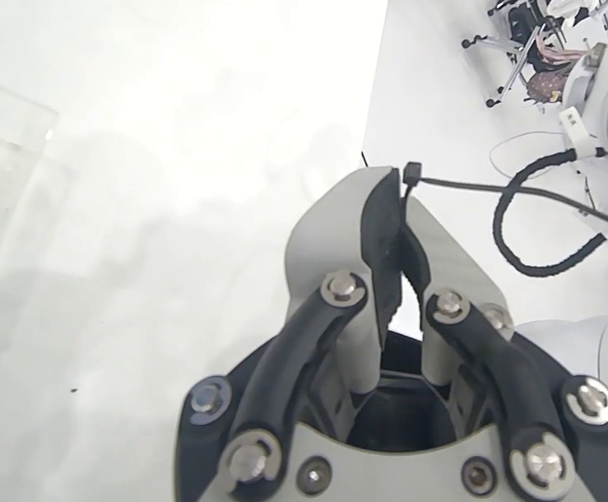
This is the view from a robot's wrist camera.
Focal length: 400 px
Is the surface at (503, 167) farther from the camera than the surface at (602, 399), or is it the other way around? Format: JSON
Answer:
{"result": "surface at (503, 167)"}
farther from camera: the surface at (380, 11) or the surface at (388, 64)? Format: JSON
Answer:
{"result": "surface at (388, 64)"}
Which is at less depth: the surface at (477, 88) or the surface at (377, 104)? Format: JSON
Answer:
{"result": "surface at (377, 104)"}
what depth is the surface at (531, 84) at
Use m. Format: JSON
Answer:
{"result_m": 2.57}
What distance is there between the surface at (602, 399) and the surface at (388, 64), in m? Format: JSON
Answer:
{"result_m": 2.06}
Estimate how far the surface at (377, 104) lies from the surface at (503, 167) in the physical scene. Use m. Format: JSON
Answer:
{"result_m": 1.43}
